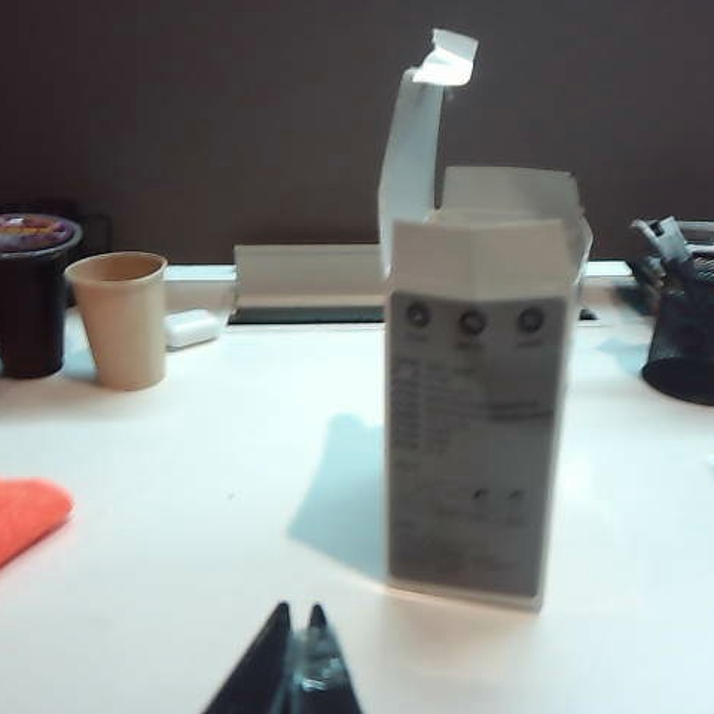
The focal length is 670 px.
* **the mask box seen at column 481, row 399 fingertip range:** 200 mm
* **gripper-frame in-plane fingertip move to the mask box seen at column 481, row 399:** right: 57 mm and down: 74 mm
